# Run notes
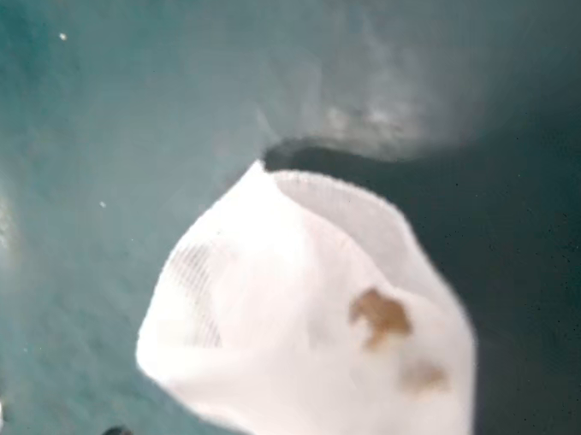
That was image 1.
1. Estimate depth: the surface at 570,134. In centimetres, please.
7.3 cm
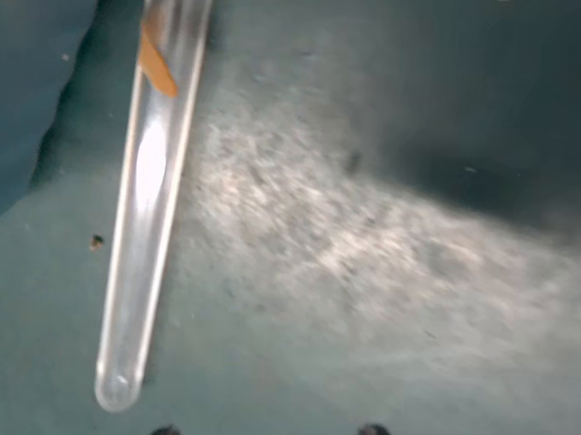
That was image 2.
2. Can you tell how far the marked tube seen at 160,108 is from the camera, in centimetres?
14.8 cm
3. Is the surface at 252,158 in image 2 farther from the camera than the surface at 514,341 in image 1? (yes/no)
Yes
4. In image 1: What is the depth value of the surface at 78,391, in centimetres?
17.2 cm
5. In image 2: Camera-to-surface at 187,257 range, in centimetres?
16.8 cm
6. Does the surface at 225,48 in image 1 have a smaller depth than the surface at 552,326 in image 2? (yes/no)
Yes
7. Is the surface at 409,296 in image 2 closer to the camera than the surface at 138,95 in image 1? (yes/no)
No
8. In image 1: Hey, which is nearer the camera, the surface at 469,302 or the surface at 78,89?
The surface at 469,302
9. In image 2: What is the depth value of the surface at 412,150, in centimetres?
13.6 cm
